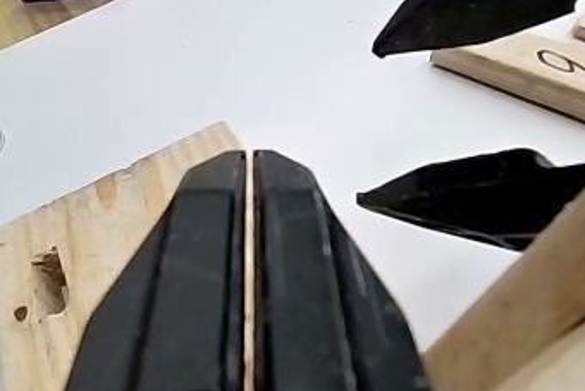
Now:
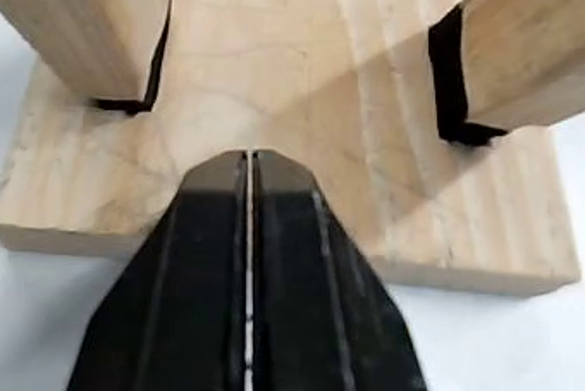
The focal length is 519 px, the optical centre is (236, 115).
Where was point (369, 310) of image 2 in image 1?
on the gripper
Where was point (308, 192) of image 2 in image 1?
on the gripper
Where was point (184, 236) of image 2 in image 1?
on the gripper
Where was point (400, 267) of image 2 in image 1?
out of view
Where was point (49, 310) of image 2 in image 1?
out of view
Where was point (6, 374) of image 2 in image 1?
out of view
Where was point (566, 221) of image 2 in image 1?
out of view
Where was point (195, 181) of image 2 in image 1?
on the gripper
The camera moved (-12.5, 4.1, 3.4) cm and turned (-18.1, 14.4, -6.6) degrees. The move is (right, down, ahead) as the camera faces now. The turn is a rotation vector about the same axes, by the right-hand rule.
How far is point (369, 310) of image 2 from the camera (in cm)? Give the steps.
Match in image 1: it moves with the camera, so can't triangulate
Depth by eye ≈ 6.2 cm
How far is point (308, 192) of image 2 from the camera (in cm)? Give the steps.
Match in image 1: it moves with the camera, so can't triangulate
Depth by eye ≈ 7.7 cm
